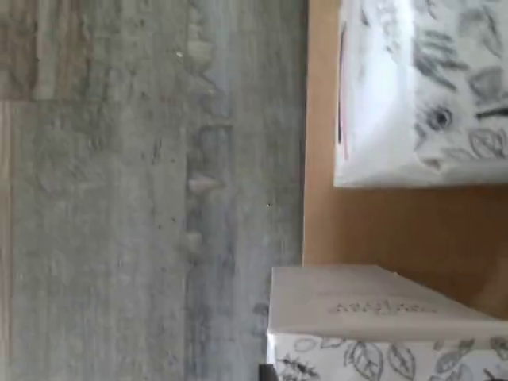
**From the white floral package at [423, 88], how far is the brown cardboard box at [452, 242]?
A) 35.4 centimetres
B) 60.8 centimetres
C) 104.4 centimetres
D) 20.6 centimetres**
D) 20.6 centimetres

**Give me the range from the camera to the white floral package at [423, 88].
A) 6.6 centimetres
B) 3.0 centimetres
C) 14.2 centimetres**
C) 14.2 centimetres

